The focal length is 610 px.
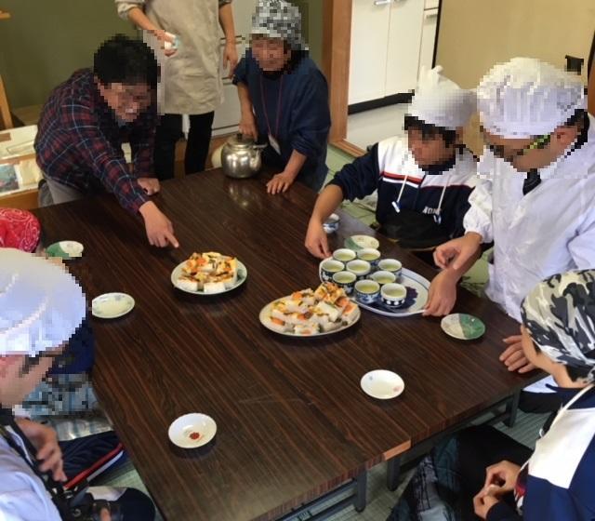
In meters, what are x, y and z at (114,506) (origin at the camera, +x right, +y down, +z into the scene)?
(-0.42, 0.56, 1.40)

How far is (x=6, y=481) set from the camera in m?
0.85

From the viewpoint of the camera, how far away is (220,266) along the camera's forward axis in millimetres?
1711

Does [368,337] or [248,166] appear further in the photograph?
[248,166]

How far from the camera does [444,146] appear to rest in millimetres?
1904

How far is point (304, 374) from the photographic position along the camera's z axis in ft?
4.59

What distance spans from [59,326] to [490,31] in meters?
2.97

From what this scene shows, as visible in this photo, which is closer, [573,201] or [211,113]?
[573,201]

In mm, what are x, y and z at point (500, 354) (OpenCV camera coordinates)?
(485, 225, 1456)

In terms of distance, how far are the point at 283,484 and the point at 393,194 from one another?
1.28 metres

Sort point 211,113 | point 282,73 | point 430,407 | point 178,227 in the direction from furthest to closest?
point 211,113, point 282,73, point 178,227, point 430,407

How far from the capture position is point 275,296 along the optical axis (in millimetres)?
1674

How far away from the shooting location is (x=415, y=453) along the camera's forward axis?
1.88 m

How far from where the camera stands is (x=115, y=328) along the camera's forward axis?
5.11 feet

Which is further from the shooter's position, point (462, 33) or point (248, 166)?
point (462, 33)

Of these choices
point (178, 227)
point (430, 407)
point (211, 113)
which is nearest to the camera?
point (430, 407)

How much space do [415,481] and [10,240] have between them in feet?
4.12

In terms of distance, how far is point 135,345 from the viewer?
1504 millimetres

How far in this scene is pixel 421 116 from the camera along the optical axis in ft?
6.06

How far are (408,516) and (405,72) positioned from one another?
4118 mm

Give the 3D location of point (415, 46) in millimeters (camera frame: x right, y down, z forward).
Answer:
(934, -1695, 4848)

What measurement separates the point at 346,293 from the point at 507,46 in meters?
2.12

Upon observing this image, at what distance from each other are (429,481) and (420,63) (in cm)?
411
